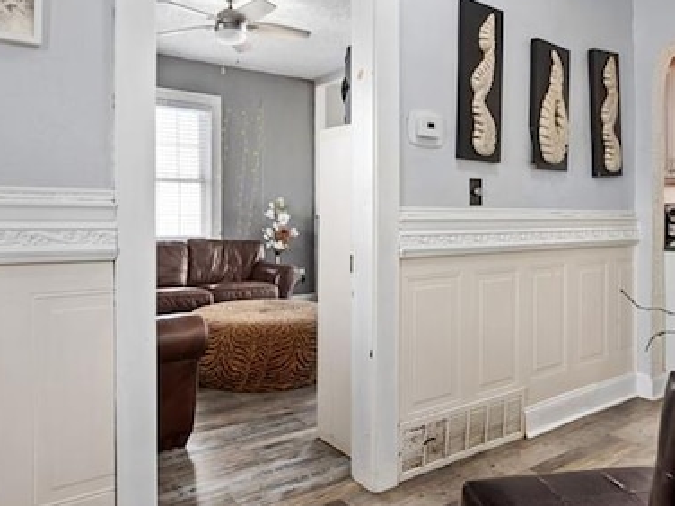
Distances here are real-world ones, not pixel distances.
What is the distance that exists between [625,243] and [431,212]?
5.62ft

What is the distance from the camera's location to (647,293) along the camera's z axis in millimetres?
3454

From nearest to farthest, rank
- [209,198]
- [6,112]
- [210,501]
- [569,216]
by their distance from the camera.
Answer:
[6,112]
[210,501]
[569,216]
[209,198]

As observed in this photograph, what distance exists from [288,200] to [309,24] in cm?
244

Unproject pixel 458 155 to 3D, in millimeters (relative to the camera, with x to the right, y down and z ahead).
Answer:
(581, -471, 2529)

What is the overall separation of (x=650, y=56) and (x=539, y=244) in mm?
1573

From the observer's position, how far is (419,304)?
2.44 m

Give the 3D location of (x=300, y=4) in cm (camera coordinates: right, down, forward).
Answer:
(-29, -203, 425)

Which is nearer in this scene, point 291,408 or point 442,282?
point 442,282

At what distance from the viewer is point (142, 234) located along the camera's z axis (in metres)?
1.72

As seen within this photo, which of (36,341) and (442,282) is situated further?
(442,282)

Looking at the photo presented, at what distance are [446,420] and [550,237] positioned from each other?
1.17m

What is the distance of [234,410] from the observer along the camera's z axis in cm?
328

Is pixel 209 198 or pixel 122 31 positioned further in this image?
pixel 209 198

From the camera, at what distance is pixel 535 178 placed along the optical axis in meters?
2.91

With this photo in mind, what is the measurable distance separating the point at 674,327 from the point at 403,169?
239cm

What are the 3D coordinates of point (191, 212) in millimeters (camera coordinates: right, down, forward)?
(-1634, -468, 6071)

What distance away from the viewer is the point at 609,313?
3326mm

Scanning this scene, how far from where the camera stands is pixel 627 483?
1340mm

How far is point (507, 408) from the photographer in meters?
2.78

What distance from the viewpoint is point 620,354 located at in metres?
3.40

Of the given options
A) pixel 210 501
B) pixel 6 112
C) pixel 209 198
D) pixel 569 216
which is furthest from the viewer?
pixel 209 198

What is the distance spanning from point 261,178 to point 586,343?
4.34 meters
